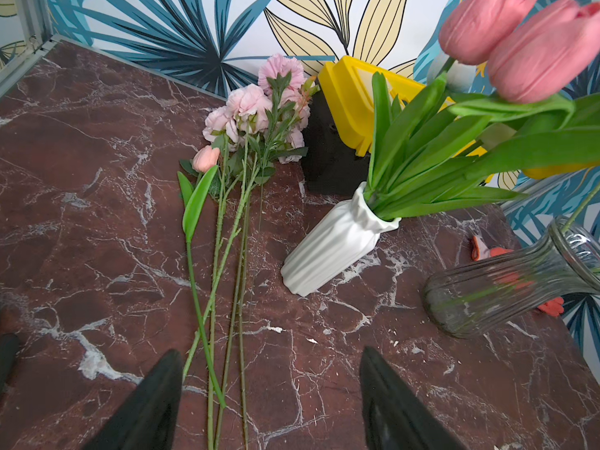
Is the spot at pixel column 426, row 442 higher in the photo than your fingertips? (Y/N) N
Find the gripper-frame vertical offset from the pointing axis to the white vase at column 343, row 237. down 77 mm
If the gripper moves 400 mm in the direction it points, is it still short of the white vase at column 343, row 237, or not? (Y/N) N
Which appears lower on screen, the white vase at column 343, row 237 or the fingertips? the fingertips
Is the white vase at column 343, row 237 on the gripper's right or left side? right
